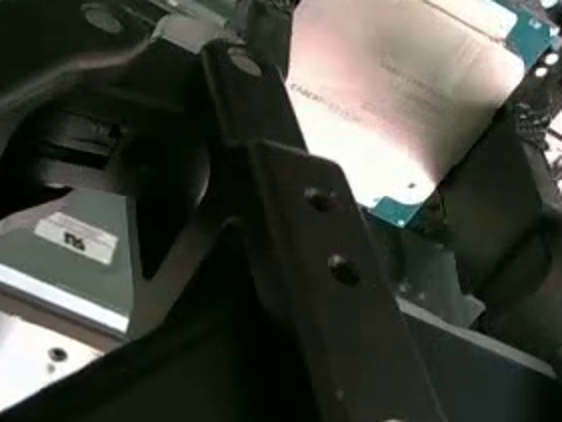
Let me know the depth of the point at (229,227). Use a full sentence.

The camera is separated from the point at (229,227) by 89 millimeters.

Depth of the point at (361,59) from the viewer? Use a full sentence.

The picture puts the point at (361,59) at a depth of 143 millimeters.

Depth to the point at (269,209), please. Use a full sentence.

The camera is separated from the point at (269,209) by 83 millimeters.

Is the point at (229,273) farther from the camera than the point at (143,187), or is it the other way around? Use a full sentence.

Of the point at (229,273) and the point at (143,187), the camera is farther from the point at (143,187).

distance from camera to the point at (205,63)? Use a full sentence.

The range from the camera to the point at (205,63) is 111 millimeters.

